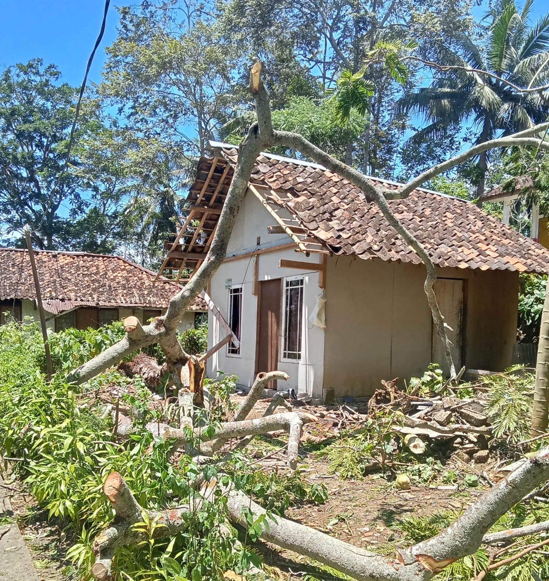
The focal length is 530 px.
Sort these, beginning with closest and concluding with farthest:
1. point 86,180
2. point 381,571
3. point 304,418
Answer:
point 381,571 < point 304,418 < point 86,180

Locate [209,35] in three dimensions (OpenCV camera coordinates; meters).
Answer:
(-3.22, -12.65, 26.27)

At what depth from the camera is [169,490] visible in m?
3.32

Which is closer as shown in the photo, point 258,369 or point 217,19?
point 258,369

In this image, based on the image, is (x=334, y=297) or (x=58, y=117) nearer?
(x=334, y=297)

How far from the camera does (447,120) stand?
2442cm

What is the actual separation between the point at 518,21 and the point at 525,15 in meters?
0.51

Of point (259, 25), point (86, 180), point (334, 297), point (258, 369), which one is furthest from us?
point (86, 180)

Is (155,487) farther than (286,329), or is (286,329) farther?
(286,329)

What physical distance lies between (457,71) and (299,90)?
7051 mm

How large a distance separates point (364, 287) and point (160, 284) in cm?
1553

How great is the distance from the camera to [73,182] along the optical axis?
32.1m

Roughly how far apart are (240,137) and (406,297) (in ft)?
38.7

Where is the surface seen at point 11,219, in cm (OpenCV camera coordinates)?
(-1587, -426, 3189)

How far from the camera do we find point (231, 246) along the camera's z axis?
490 inches

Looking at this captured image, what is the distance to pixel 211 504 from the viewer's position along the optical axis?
296cm

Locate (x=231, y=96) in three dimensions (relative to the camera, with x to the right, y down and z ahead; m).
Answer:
(-2.09, -9.39, 25.64)

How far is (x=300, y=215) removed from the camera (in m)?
8.70

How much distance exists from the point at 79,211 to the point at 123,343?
1191 inches

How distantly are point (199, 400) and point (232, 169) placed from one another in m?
6.39

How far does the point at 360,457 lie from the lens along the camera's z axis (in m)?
5.66

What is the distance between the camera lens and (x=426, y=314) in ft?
32.9

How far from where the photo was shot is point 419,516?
4304 mm
